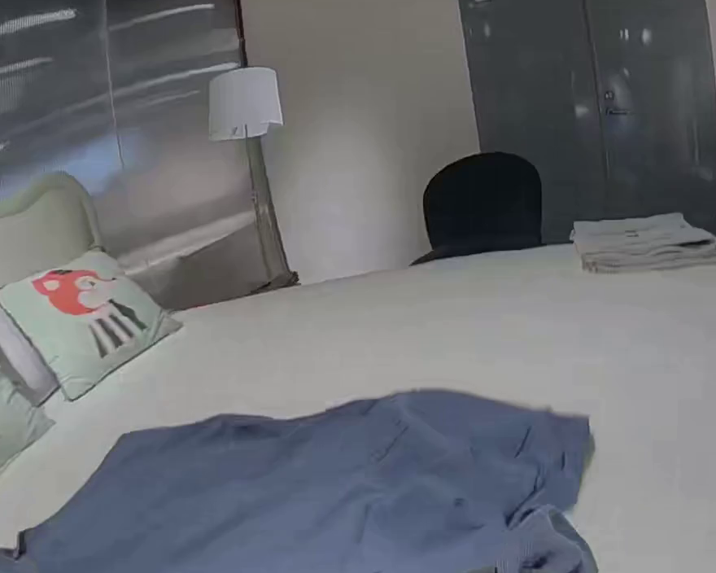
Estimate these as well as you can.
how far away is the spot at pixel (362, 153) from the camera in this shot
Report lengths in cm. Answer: Approx. 277.1 cm.
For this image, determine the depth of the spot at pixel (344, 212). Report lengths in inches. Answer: Approx. 113.6 in.
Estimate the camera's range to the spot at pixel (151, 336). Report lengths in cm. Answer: Approx. 122.5 cm.
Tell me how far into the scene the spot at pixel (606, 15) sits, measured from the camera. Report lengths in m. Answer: Approx. 2.145 m.
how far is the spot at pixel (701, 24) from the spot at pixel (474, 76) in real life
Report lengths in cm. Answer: Approx. 139.7 cm.
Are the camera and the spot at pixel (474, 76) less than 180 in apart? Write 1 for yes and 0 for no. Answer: 1
